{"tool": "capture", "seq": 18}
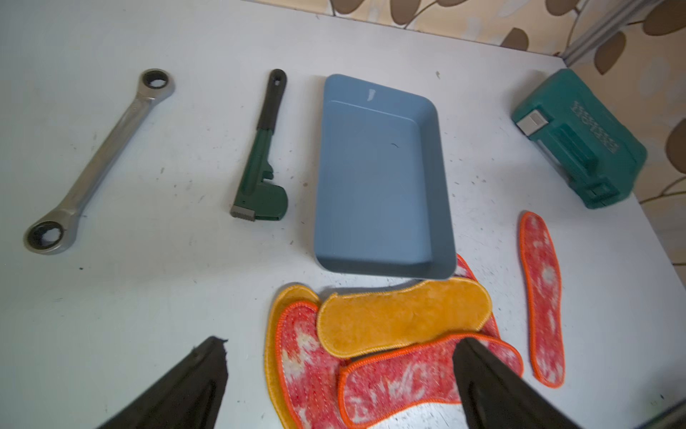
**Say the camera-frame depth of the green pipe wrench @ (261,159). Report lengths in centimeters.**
30 cm

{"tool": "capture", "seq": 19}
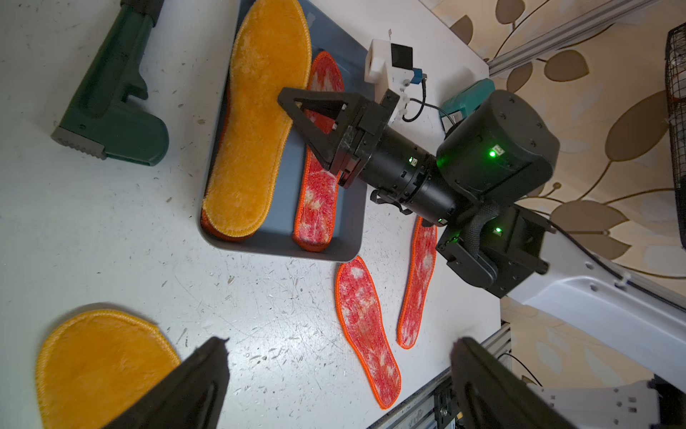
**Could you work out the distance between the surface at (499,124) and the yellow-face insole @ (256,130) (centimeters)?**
21 cm

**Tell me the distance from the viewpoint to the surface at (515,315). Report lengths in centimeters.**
71 cm

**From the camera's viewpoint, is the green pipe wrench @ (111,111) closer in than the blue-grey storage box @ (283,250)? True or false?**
True

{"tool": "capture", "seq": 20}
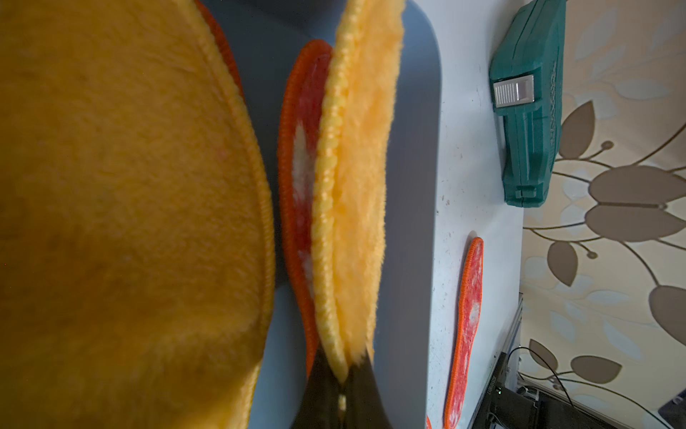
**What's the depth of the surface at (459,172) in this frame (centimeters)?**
27 cm

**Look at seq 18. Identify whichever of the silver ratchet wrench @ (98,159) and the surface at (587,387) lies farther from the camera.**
The surface at (587,387)

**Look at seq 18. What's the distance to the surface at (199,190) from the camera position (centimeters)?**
29 cm

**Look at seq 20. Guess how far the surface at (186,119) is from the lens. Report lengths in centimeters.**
6 cm

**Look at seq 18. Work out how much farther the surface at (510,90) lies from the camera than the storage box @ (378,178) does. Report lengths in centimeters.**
17 cm

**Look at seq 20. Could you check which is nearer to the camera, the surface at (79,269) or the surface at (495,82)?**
The surface at (79,269)

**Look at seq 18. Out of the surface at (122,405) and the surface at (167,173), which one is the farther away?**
The surface at (167,173)

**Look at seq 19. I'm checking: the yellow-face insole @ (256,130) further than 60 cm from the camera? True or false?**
False

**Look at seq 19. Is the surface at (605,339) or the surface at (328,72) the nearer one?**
The surface at (605,339)

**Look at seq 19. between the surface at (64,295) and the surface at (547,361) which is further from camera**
The surface at (547,361)

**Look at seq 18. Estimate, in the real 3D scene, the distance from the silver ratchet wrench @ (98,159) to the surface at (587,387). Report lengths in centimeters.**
70 cm

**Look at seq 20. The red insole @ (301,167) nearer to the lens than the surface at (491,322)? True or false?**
True

